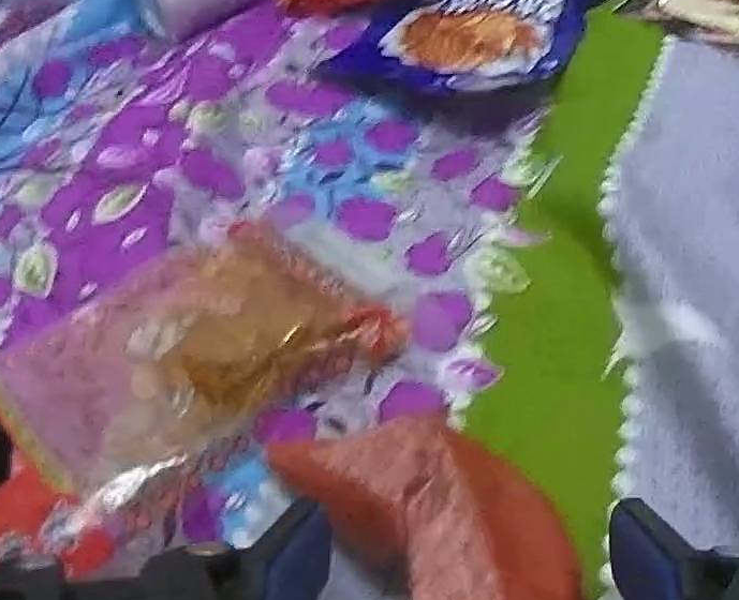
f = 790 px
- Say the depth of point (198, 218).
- 0.30 m.
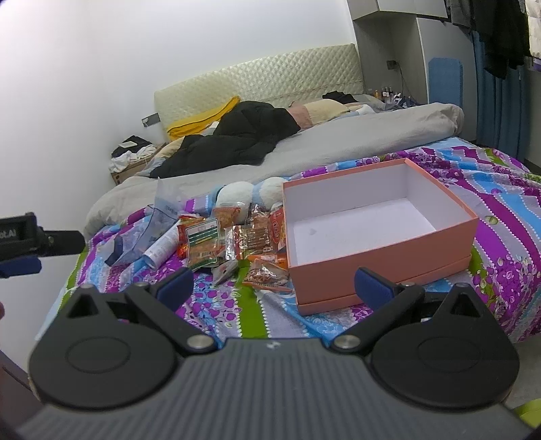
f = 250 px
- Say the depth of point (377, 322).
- 0.06 m.
